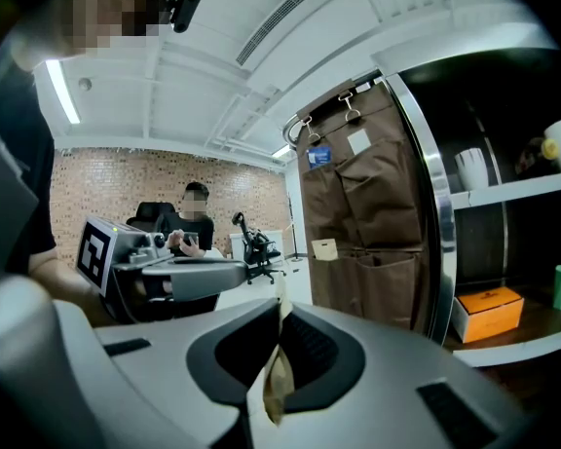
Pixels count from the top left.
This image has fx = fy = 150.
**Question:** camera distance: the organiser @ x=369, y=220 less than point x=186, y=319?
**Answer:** no

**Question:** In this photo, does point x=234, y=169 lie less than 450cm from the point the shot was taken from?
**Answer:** yes

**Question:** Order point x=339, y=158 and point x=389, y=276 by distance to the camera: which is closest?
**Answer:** point x=389, y=276

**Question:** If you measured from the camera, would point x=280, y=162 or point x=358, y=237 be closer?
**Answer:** point x=358, y=237

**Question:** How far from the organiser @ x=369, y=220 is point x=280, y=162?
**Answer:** about 371.4cm

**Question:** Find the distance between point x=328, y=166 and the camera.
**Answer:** about 24.7cm

